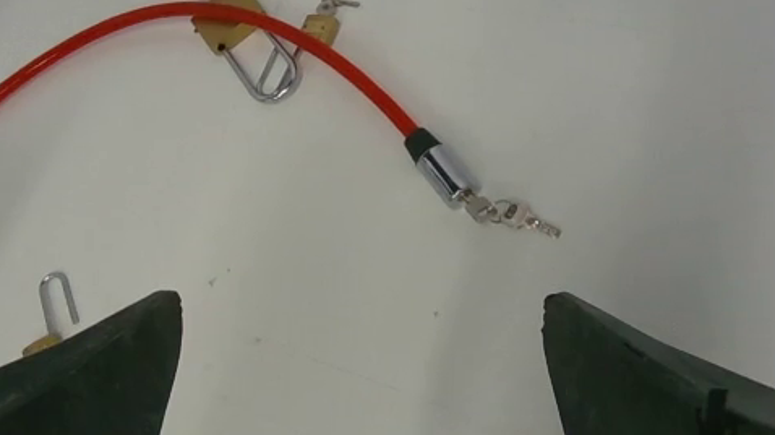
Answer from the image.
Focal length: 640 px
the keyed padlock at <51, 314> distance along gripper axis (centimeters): 19
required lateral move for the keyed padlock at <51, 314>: left
